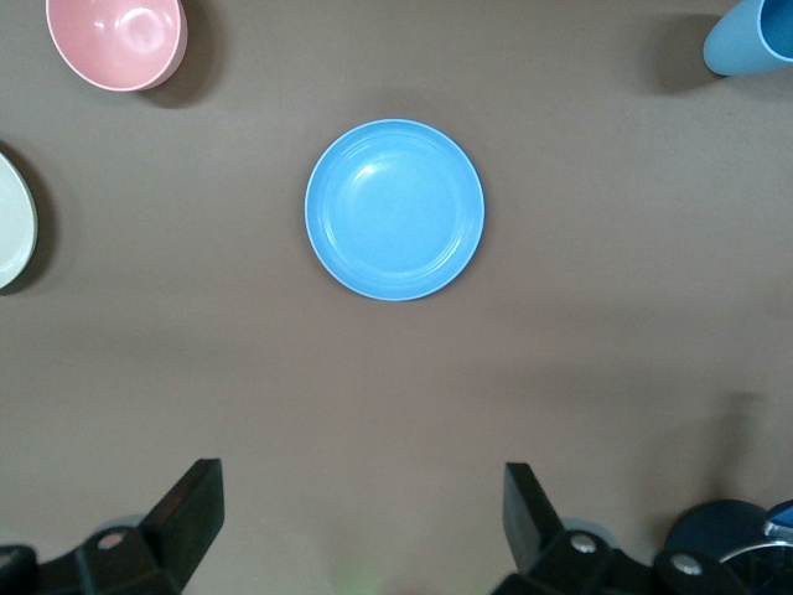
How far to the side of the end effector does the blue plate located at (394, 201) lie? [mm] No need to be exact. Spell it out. Right by nine millimetres
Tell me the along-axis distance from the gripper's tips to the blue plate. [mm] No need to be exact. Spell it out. Three hundred ninety-nine millimetres
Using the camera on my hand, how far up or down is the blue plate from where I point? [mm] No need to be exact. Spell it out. Up by one hundred twenty-six millimetres
